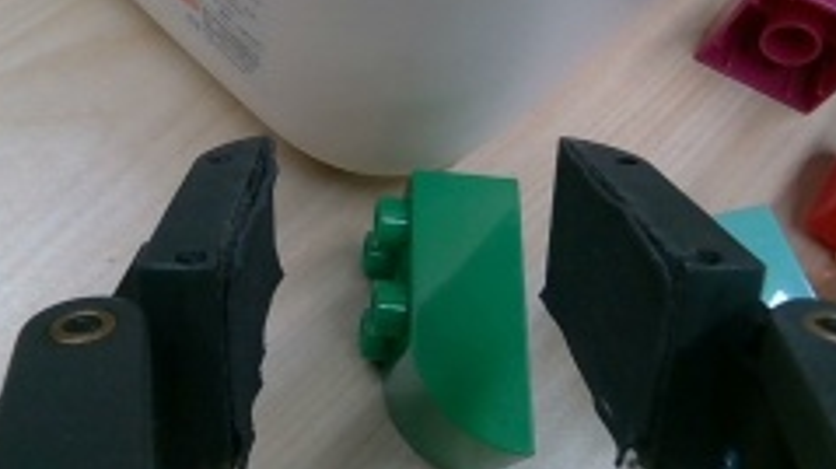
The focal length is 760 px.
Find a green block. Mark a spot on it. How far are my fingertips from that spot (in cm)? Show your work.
Where the fingertips would meet: at (417, 215), depth ≈ 11.4 cm
Green block: at (442, 330), depth ≈ 12.3 cm
Ahead = object depth − fingertip depth = 12.3 − 11.4 = 0.9 cm
Right of the fingertips ≈ 0.5 cm
Down from the fingertips ≈ 1.9 cm
Total distance = √(ahead² + right² + down²) = √(0.9² + 0.5² + 1.9²) = 2.2 cm
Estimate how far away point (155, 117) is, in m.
0.171
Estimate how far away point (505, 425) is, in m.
0.118
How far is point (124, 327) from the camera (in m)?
0.070
